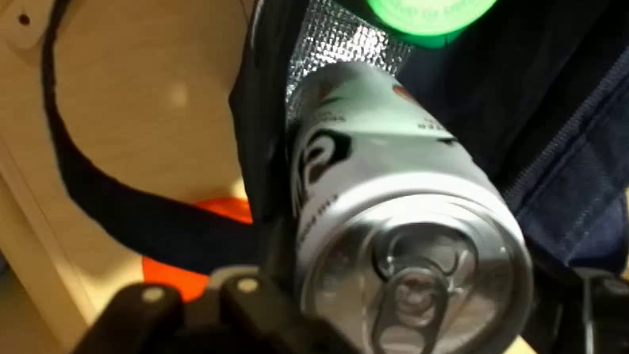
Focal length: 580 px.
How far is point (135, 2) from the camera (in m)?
0.408
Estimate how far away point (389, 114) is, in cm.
18.1
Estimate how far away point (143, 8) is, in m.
0.410
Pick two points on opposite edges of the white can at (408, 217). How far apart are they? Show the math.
True span ≈ 5.2 cm
Edge pixels: (296, 221), (511, 215)
Span in the image = √((511 - 296)² + (221 - 215)²) = 215 px
